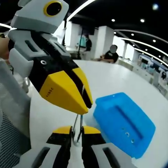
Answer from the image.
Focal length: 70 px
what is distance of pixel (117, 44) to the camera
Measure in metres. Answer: 4.263 metres
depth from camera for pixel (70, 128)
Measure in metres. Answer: 0.081 metres
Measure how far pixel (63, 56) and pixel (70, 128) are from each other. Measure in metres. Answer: 0.094 metres
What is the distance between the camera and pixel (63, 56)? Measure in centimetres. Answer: 8.7 centimetres
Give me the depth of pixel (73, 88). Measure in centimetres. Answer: 6.2 centimetres
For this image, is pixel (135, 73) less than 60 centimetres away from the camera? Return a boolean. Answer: false
